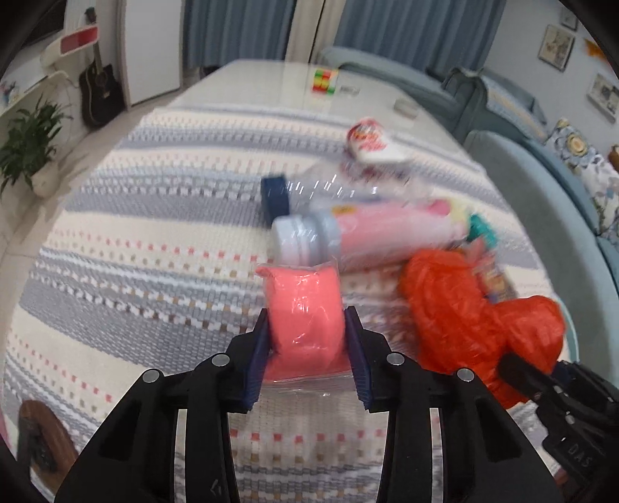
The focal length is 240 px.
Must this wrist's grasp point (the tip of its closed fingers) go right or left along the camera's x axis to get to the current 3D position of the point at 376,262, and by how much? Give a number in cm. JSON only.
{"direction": "right", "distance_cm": 4.7}

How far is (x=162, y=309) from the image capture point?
0.458 feet

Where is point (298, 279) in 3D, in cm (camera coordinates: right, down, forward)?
(-0.6, 1.1, 11.2)

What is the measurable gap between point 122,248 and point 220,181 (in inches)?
4.62

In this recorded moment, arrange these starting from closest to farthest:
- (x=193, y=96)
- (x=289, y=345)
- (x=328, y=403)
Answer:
(x=289, y=345), (x=328, y=403), (x=193, y=96)

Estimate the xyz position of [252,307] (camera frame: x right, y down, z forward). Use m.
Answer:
(-0.040, 0.034, 0.156)

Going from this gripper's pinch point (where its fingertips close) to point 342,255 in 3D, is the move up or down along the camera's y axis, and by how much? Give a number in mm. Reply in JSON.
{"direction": "up", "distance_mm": 35}

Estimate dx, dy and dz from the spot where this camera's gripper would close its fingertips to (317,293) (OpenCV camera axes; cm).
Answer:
(0.3, -1.7, -1.9)

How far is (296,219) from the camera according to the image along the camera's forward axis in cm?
15.3

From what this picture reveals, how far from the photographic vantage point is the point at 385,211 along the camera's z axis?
0.164 metres

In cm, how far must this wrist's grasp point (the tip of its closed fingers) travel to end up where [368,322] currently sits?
5.6

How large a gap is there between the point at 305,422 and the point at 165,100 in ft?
6.457

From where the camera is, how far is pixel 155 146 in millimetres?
244

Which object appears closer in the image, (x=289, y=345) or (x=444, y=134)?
(x=289, y=345)

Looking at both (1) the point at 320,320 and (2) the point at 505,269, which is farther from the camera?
(2) the point at 505,269

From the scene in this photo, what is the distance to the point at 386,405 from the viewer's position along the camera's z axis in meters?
0.063

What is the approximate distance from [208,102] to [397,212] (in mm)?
413

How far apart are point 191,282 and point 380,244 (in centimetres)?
13.5

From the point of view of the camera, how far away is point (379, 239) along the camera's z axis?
157mm

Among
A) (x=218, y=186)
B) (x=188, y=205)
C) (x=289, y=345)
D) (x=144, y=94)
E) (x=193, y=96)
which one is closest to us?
(x=289, y=345)

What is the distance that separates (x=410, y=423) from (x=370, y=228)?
124 millimetres

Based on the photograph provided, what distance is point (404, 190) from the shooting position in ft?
0.623

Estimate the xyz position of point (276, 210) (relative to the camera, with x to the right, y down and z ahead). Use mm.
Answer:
(-26, -34, 173)

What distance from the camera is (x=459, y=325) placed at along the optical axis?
0.120 metres

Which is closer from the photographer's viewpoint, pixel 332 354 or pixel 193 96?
pixel 332 354

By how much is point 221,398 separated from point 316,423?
84 millimetres

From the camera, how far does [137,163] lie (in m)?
0.219
